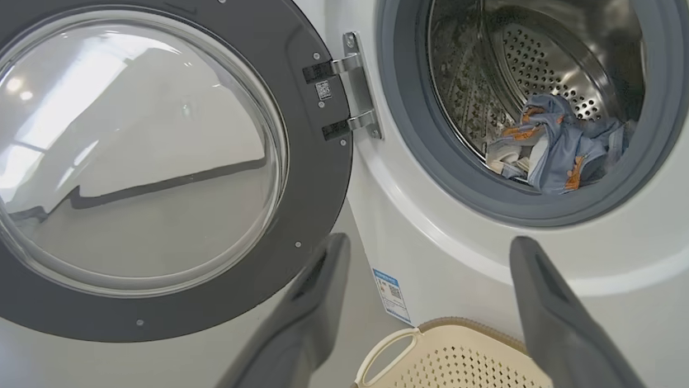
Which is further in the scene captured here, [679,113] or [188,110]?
[188,110]

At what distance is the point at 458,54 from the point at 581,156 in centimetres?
31.0

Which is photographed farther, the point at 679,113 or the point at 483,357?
the point at 483,357

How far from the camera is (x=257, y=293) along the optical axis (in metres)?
0.546

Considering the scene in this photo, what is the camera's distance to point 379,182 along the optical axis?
0.558 metres

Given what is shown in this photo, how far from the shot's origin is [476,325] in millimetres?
514

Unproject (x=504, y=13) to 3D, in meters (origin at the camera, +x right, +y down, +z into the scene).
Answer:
(0.263, -0.298, 0.624)

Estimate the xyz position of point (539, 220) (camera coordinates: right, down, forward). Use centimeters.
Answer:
(20.8, 2.9, 40.6)

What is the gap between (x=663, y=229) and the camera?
303 mm

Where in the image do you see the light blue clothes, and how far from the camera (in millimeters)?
(558, 152), 433 millimeters

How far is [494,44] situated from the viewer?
26.13 inches

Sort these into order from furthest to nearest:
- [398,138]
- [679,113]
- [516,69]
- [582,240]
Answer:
1. [516,69]
2. [398,138]
3. [582,240]
4. [679,113]

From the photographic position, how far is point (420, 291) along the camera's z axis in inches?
24.38

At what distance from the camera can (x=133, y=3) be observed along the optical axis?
399mm

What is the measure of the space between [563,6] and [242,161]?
505mm

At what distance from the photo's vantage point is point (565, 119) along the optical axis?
43.7cm

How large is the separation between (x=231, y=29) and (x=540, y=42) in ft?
1.545

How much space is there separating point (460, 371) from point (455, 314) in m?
0.074
